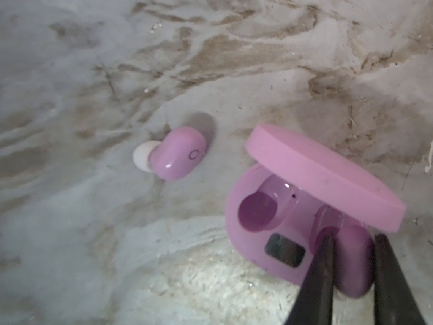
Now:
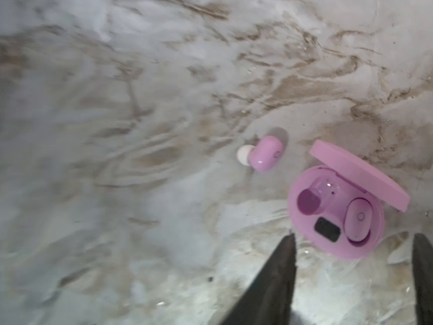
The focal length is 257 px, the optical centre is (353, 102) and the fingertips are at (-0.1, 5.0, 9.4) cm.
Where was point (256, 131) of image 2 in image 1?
[167, 119]
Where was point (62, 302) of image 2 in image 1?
out of view
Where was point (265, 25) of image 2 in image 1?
out of view
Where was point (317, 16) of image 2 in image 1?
out of view
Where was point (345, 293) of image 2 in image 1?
out of view
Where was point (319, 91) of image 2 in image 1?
[262, 57]
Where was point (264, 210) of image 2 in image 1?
[185, 231]
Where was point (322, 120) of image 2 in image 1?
[267, 100]
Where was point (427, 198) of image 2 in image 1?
[416, 200]
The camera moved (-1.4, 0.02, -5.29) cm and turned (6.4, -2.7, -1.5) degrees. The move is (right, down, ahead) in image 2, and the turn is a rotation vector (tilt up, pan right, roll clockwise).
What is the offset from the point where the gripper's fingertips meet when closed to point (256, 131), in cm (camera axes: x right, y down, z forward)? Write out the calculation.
Same point in image 1: (167, 119)
Lens distortion: small
Without the rotation = (167, 119) rotated by (-6.4, 2.7, 1.5) degrees = (182, 142)
Shift in x = 182 - 256 = -74 px
Pixels from centre = 182 - 353 = -171 px
Depth = (focal length * move right - pixels from centre * move ahead) / shift = (257 * (-1.4) - (-171) * (-5.29)) / (-74) = (-359.8 - 904.59) / (-74) = -1264.39 / (-74) = 17.1 cm
Right of the camera = (x - centre x) * depth / focal length = (256 - 353) * 17.1 / 257 = -6.5 cm
Down from the camera = (y - centre y) * depth / focal length = (131 - 102) * 17.1 / 257 = 1.9 cm
Offset = (right, down, depth) - fingertips = (-6.5, 1.9, 17.1) - (-0.1, 5.0, 9.4) = (-6.4, -3.1, 7.7) cm
Between the fingers? no
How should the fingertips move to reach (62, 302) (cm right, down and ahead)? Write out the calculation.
Same point in image 1: out of view, so can't triangulate
Depth ~ 14.4 cm
Right of the camera ~ -16.5 cm
Down from the camera ~ 10.6 cm
Offset = (right, down, depth) - fingertips = (-16.5, 10.6, 14.4) - (-0.1, 5.0, 9.4) = (-16.4, 5.6, 5.0) cm
Between the fingers? no
